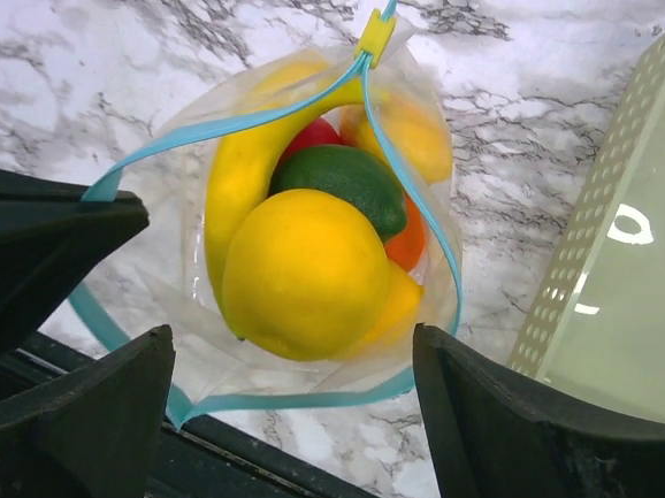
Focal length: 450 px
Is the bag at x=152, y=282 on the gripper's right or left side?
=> left
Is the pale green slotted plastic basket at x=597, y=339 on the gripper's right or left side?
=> right
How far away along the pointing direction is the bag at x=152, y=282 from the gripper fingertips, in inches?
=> 6.7 inches
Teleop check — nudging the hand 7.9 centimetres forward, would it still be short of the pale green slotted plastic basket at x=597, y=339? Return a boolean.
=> true
